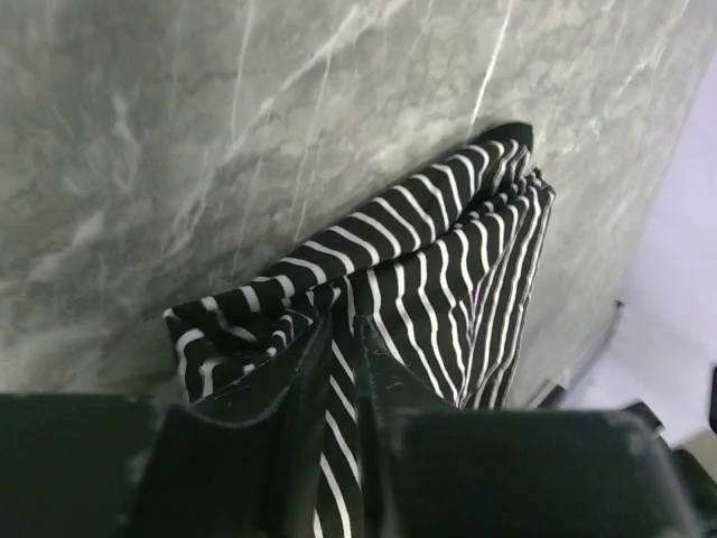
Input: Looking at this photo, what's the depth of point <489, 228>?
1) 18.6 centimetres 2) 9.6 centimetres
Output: 1) 18.6 centimetres
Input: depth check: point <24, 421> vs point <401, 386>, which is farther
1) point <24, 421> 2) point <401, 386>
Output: 2) point <401, 386>
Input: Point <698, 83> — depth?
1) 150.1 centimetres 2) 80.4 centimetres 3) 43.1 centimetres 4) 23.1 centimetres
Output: 3) 43.1 centimetres
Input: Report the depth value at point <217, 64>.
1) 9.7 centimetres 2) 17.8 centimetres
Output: 1) 9.7 centimetres
